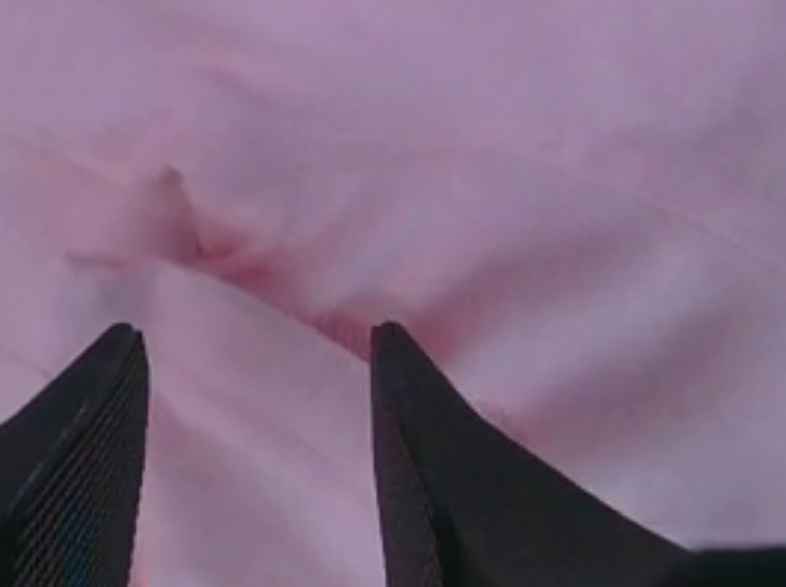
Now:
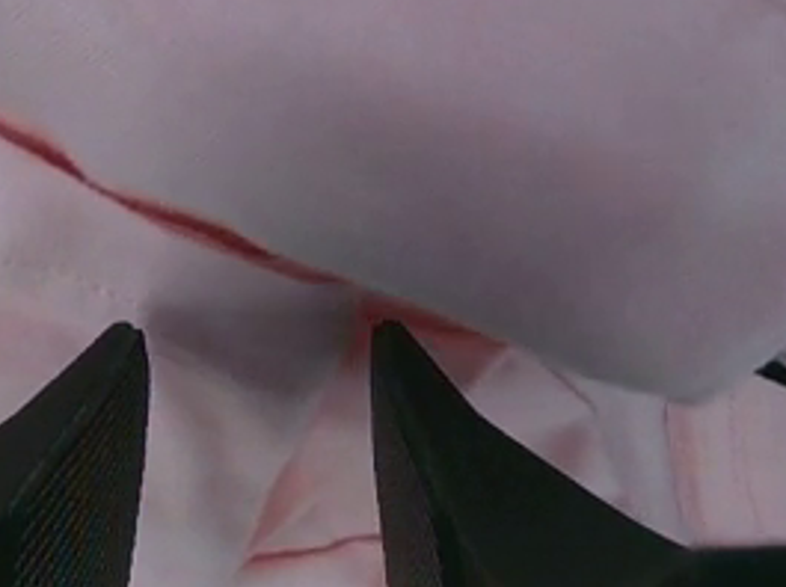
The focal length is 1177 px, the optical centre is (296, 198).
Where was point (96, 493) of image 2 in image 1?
on the gripper
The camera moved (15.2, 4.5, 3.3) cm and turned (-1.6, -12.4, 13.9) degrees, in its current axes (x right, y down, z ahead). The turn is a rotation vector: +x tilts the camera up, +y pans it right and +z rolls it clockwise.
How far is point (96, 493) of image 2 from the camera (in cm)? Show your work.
Same point in image 1: it moves with the camera, so can't triangulate
Depth ~ 10.8 cm
